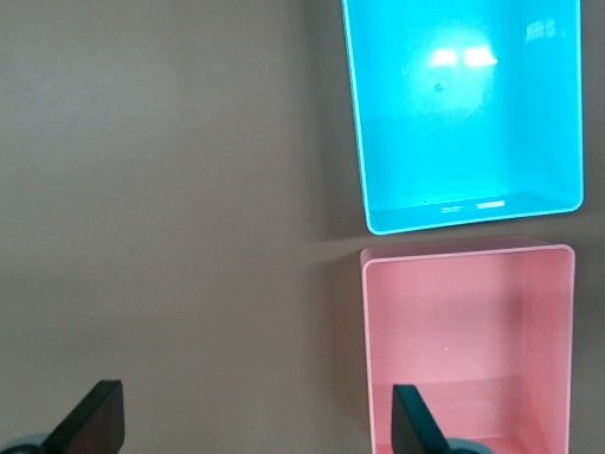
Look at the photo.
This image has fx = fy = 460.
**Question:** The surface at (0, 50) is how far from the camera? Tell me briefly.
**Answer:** 22.8 inches, roughly.

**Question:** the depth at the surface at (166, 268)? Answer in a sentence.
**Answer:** It's about 24.8 inches away.

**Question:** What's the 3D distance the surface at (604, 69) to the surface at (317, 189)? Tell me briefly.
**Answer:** Estimated: 15.4 inches.

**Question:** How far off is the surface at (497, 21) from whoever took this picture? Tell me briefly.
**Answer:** Around 22.6 inches.

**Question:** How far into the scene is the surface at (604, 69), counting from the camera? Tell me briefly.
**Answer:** About 22.9 inches from the camera.

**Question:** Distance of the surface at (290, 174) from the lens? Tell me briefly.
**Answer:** About 23.9 inches from the camera.

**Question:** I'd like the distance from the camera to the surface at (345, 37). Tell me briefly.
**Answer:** Approximately 22.7 inches.

